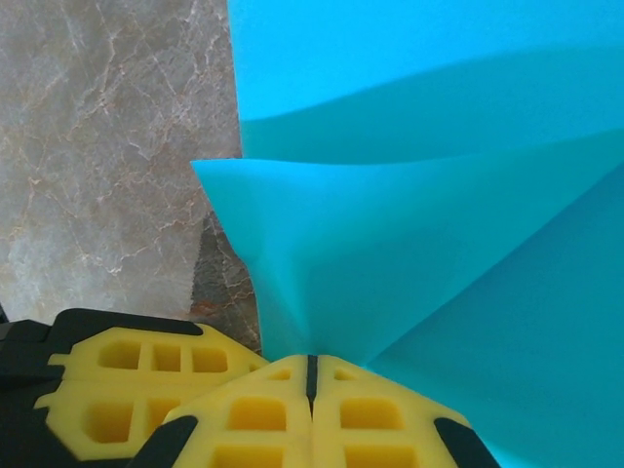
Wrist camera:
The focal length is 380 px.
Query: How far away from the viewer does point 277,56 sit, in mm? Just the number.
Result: 92
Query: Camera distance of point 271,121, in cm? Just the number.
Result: 9.8
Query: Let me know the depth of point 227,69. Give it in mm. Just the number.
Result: 102
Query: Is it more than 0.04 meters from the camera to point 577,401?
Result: Yes
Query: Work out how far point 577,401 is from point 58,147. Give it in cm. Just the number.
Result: 20.2
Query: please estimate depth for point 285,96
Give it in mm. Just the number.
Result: 94
